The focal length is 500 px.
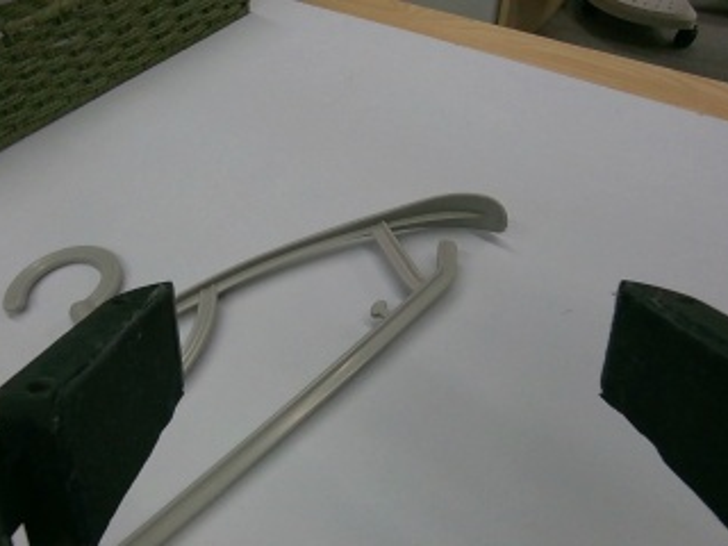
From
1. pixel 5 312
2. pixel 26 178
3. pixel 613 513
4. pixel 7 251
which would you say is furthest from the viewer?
pixel 26 178

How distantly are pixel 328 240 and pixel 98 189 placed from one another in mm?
172

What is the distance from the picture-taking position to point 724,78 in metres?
1.45

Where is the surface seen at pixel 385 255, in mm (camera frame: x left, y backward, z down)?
(-12, -277, -10)

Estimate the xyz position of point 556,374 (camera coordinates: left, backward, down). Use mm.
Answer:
(-91, -237, 48)

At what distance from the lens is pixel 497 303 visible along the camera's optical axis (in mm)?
264

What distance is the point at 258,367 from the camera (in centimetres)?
24.4

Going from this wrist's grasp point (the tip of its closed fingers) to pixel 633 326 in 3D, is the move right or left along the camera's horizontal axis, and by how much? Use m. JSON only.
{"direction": "right", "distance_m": 0.043}

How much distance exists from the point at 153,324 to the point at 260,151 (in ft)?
0.95

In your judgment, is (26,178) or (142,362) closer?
(142,362)

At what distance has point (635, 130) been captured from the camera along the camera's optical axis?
1.159 ft

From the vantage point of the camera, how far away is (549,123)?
0.36 metres

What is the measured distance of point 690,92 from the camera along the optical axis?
405 mm

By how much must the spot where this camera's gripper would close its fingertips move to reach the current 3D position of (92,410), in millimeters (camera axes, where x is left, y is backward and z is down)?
(41, 48, 12)

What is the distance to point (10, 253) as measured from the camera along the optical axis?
29.7 cm

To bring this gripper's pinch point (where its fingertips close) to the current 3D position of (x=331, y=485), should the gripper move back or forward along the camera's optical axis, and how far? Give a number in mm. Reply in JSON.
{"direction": "forward", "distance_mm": 95}

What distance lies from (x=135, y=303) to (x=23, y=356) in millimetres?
221

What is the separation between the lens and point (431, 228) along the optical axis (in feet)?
0.97

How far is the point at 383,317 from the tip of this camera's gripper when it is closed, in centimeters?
14.7

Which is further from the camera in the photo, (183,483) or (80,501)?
(183,483)

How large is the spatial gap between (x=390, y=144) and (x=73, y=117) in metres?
0.26

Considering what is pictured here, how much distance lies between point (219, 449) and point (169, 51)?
0.38m

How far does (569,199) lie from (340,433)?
20.4 centimetres

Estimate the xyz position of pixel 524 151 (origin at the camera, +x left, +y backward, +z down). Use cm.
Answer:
(-11.0, -34.3, -8.4)

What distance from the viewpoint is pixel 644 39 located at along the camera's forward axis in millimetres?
1604

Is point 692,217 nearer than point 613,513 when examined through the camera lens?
No

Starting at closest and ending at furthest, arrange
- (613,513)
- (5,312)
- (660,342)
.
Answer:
(660,342)
(613,513)
(5,312)
